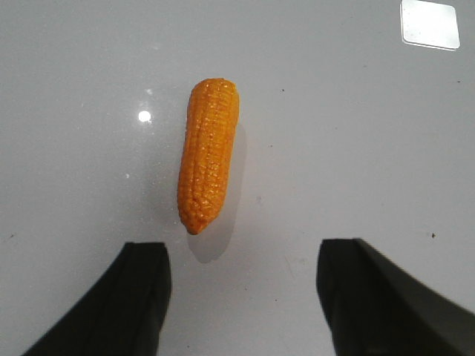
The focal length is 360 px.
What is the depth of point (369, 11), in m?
0.42
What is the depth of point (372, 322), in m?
0.08
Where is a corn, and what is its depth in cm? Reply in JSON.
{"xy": [213, 105], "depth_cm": 30.0}
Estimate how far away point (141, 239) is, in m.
0.29
